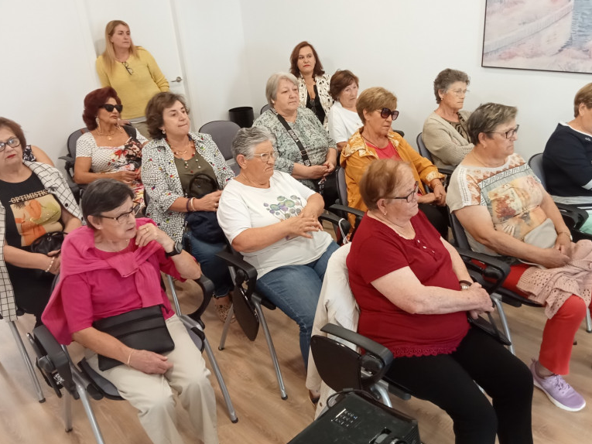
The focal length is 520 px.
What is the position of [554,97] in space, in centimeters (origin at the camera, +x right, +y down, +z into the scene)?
(172, -83, 340)

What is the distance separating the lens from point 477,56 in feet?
12.1

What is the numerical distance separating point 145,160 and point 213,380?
4.15ft

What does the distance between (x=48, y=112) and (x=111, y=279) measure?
282cm

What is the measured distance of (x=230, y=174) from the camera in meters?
3.14

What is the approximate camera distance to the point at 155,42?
493cm

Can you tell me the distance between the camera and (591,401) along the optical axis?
2330 mm

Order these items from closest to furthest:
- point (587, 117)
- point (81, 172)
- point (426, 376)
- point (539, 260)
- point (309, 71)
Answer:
point (426, 376) < point (539, 260) < point (587, 117) < point (81, 172) < point (309, 71)

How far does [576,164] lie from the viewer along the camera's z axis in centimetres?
278

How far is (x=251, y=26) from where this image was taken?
17.4 feet

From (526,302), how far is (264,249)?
123 centimetres

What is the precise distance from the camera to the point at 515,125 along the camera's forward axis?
241cm

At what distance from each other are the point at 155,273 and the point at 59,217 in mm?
919

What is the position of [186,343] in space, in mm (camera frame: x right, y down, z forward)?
(-446, 494, 2154)

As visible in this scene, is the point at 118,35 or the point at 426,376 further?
the point at 118,35

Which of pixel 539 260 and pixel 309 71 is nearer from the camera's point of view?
pixel 539 260

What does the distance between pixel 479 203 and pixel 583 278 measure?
551 mm

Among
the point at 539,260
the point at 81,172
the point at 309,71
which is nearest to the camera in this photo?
the point at 539,260

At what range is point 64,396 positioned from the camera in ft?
7.95

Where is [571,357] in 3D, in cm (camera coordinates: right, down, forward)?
(139, 68, 261)

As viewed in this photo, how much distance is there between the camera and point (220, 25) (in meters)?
5.25

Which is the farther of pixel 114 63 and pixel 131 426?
pixel 114 63

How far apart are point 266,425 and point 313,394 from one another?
246 millimetres
